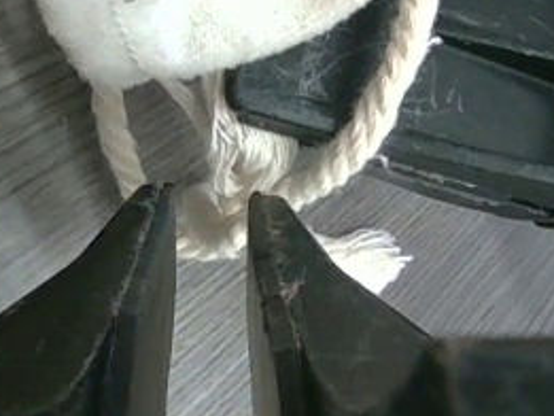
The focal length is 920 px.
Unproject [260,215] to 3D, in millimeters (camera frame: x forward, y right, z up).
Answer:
(131, -3, -1)

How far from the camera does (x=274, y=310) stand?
0.10 meters

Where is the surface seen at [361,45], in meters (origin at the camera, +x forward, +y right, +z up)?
(0.140, 0.013, 0.025)

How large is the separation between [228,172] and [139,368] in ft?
0.19

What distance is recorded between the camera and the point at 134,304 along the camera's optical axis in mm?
97

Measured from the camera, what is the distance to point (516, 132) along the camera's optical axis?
162 millimetres

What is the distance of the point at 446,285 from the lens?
0.953 ft

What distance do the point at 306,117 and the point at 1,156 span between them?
0.07 meters

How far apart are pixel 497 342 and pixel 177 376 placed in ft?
0.59

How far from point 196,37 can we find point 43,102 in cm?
9.2

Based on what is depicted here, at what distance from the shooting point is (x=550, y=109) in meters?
0.17

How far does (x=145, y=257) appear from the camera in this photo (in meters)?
0.11

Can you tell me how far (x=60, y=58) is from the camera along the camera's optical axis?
189mm

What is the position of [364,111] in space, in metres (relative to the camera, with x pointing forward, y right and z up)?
(0.139, 0.013, 0.015)

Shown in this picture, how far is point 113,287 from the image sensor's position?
10.0cm

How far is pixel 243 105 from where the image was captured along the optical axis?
137 mm

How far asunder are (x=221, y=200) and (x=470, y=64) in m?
0.05
